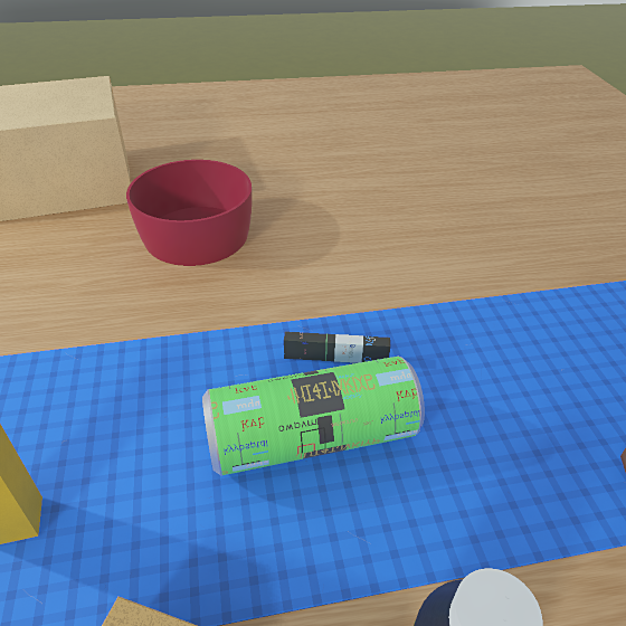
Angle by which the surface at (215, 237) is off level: 84°
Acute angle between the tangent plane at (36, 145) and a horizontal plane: 90°
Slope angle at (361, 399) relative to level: 32°
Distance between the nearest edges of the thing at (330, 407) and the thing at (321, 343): 27 millimetres
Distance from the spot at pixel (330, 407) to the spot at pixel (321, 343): 88 millimetres
